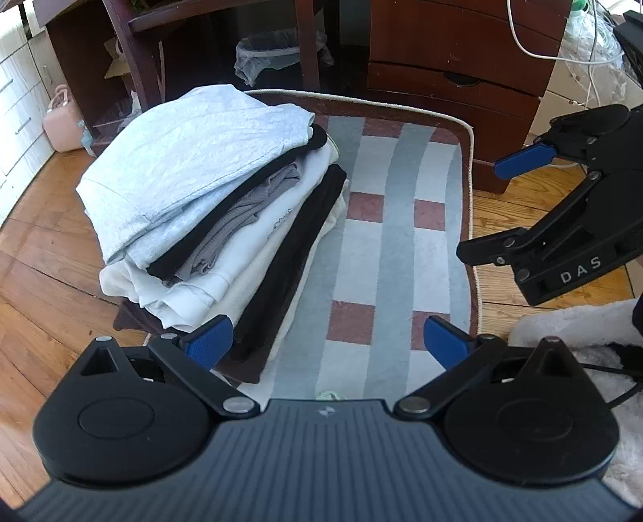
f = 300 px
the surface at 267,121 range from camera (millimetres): 324
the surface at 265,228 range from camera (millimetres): 351
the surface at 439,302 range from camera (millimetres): 504
